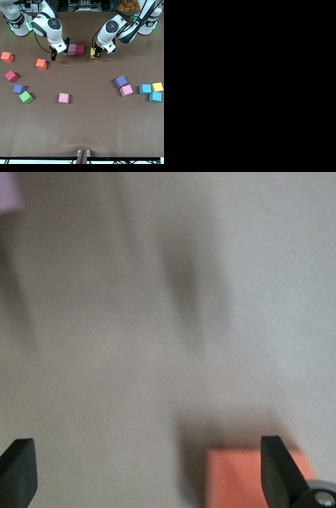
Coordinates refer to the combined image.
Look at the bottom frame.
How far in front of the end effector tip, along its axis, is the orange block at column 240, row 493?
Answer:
36 millimeters in the pointing direction.
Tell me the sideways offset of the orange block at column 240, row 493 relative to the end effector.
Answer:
47 millimeters to the right, more or less.
